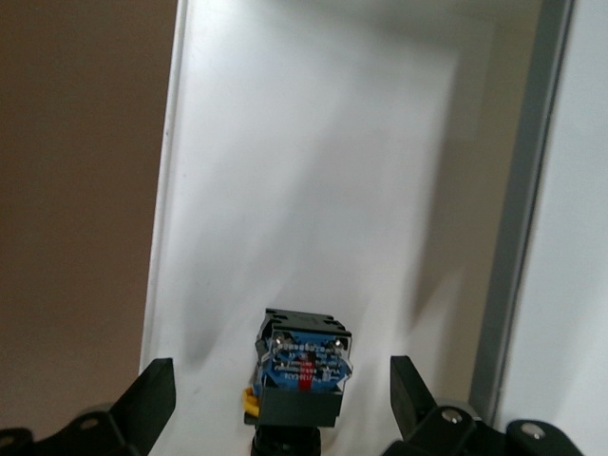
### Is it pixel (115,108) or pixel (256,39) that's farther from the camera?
Pixel (115,108)

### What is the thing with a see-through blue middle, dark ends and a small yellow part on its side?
It looks like a small electrical component, perhaps the contact block of a switch.

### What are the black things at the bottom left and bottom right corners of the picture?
The gripper's fingers

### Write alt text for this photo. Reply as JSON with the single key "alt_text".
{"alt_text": "A small blue and black electrical part between two black gripper fingers, with a shadowed white surface behind it and a brown area to the left."}

